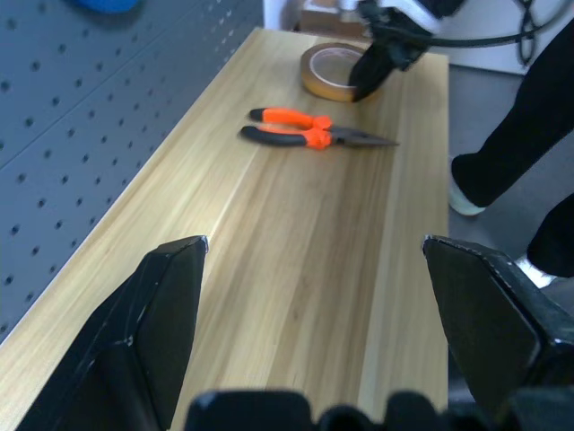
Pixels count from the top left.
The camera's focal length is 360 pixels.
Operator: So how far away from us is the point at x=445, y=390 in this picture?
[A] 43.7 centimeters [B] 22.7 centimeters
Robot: B
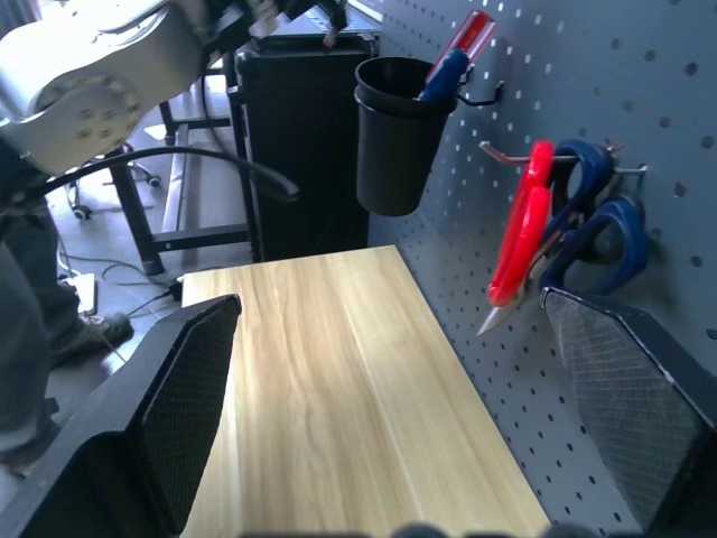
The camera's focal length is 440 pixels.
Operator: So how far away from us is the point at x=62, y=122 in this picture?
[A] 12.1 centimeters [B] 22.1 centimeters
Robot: B
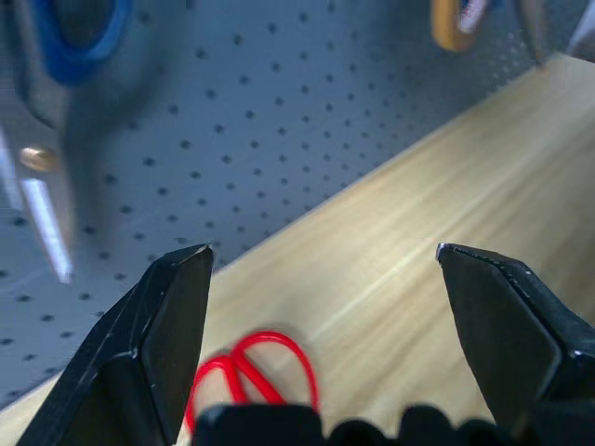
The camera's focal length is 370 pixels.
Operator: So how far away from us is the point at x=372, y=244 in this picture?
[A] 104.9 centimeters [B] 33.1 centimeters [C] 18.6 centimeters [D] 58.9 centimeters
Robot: B
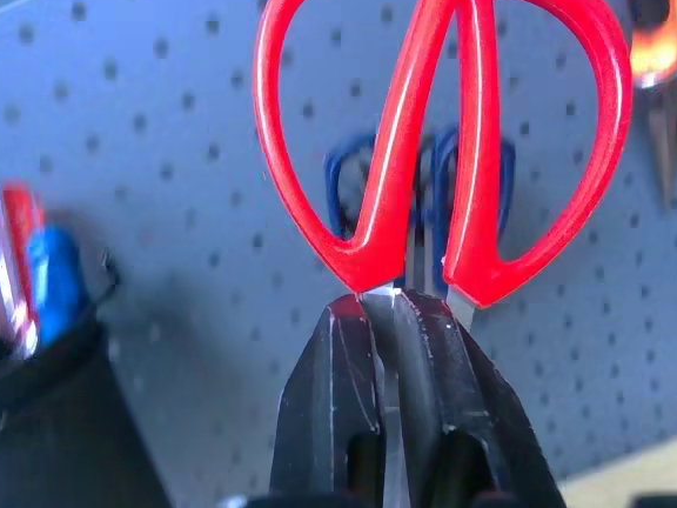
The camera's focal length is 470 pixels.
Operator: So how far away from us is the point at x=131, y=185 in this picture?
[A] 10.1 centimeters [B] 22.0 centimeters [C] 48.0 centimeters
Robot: B
